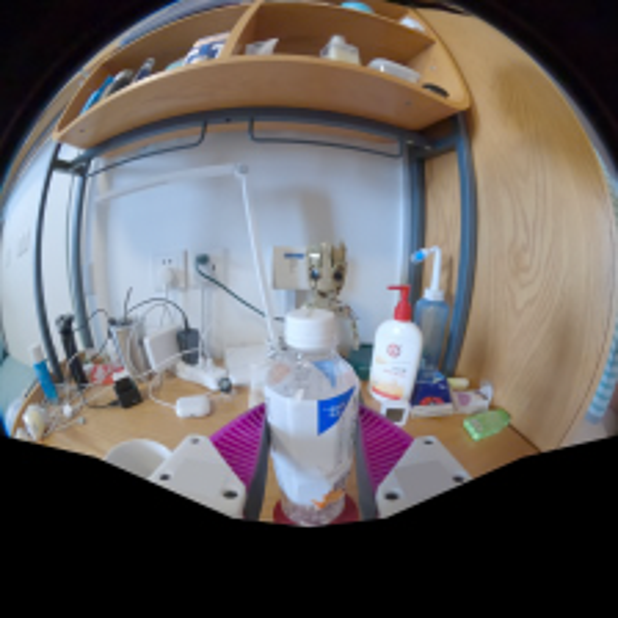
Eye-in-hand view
### What's the straight distance from the surface at (202,136) over to the surface at (238,274)? Round it. Tell me briefly.
Just about 29cm.

### The surface at (180,139): more than 28cm from the lens or not?
Yes.

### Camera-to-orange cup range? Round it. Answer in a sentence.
I can't see the orange cup here.

### Does this frame include the white pump dispenser?
Yes.

